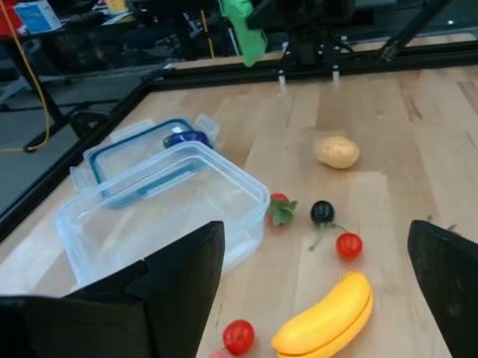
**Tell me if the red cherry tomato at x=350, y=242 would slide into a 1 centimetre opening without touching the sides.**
No.

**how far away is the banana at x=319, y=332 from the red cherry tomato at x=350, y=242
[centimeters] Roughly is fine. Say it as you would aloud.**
Nine centimetres.

